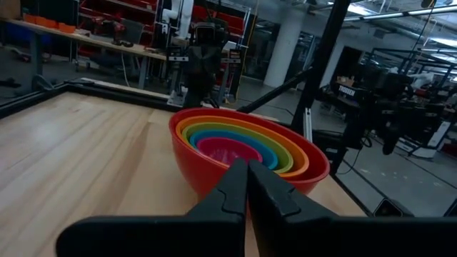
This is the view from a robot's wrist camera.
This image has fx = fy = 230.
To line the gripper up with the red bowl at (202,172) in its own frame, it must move 9 cm down.
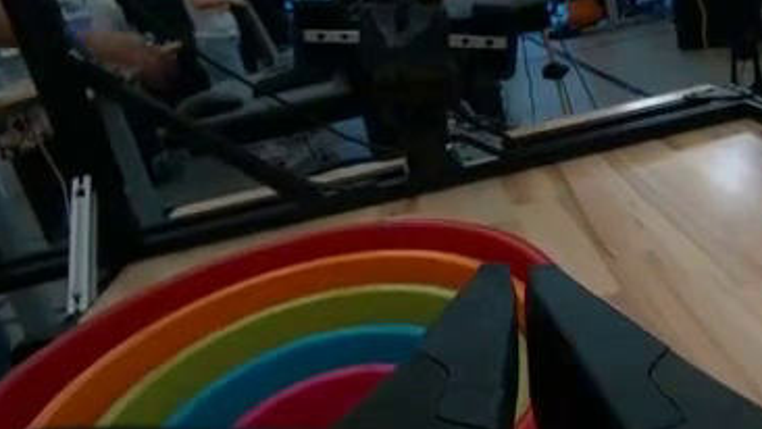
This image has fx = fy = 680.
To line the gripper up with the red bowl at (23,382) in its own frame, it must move 15 cm down.
